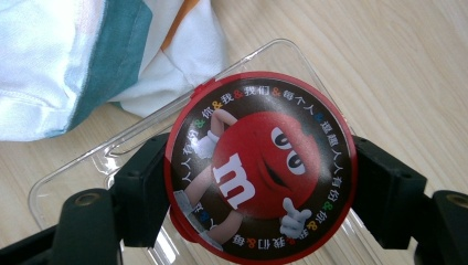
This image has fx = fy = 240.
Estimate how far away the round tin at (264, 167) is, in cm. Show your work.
Real size ≈ 6.0 cm
Endpoints: (165, 167), (355, 167)
Size in the image = 355 - 165 = 190 px
Depth = focal length · real size / size in the image = 240 · 6.0 / 190 = 7.6 cm
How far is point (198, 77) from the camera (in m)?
0.178
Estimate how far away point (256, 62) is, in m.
0.212
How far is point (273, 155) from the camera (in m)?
0.074
